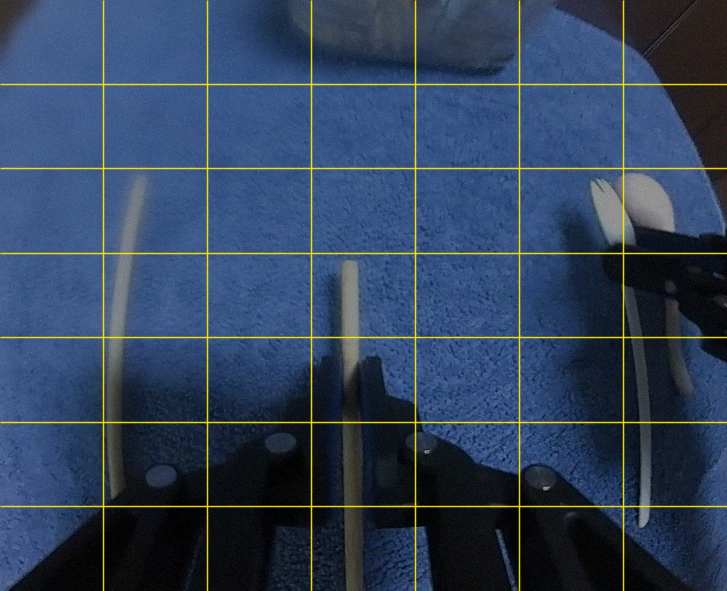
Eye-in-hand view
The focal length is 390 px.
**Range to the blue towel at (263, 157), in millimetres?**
Roughly 149 millimetres

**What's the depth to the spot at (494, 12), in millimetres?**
Roughly 146 millimetres

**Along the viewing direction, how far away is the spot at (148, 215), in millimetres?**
Roughly 132 millimetres

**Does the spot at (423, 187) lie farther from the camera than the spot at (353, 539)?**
Yep

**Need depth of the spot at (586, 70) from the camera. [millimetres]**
Roughly 232 millimetres

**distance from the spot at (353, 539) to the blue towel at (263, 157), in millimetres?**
Roughly 152 millimetres

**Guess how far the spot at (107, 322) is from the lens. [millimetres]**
Roughly 119 millimetres

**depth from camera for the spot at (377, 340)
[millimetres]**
Roughly 143 millimetres

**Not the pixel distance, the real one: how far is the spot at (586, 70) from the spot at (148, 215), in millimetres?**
Roughly 317 millimetres

